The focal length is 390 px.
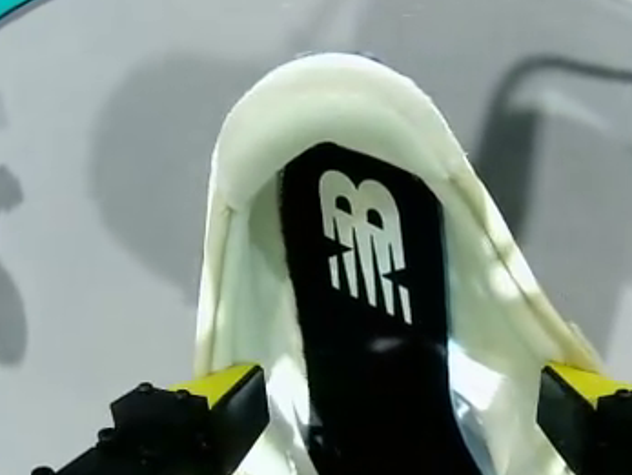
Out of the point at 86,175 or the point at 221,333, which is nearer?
the point at 221,333

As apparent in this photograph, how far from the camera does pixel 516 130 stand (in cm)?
17.3

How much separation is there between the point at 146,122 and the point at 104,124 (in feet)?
0.097

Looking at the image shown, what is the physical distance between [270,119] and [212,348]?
0.218ft

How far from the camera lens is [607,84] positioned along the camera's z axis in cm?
16.7

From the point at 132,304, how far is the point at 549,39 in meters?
0.275

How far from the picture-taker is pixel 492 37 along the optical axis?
6.74 inches

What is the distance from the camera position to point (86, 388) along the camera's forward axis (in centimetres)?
19.9

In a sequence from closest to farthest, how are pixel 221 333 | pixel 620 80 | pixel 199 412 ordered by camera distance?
pixel 199 412, pixel 221 333, pixel 620 80

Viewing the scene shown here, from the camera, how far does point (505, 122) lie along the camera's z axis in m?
0.174

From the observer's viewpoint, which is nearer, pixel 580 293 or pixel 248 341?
pixel 248 341

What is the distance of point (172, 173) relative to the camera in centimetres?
18.7

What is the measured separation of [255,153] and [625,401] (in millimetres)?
112

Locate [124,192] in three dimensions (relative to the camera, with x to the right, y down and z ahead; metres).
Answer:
(-0.105, -0.023, 0.190)

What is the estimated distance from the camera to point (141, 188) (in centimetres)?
18.9

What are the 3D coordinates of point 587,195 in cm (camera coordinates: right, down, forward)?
(14.6, -2.3, 17.2)

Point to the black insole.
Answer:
[368, 341]

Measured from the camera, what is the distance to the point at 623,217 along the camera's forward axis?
0.170 meters
